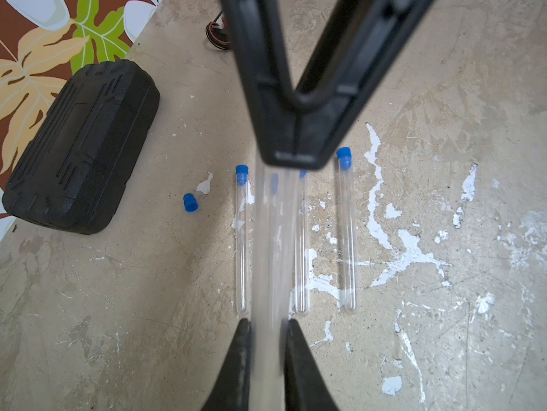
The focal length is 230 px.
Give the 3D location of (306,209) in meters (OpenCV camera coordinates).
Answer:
(0.037, 0.004, 0.262)

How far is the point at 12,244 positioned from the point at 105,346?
26.2cm

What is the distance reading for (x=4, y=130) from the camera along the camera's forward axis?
1.164ft

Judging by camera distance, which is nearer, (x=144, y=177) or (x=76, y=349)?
(x=76, y=349)

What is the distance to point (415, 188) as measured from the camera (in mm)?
243

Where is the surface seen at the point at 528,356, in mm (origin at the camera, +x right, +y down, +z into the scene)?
(194, 108, 182)

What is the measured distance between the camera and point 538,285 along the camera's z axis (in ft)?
0.639

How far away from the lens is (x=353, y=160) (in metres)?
0.270

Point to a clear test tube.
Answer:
(270,246)

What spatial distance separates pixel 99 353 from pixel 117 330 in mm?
29

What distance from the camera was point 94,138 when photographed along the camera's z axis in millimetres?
293

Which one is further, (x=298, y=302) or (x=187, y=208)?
(x=187, y=208)

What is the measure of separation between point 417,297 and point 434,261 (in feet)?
0.118

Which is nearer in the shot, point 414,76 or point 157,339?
point 157,339

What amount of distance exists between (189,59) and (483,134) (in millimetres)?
447

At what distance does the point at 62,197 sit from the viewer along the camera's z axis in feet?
0.878

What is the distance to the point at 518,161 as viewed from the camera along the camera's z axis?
230mm

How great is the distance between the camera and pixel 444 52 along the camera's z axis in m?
0.291
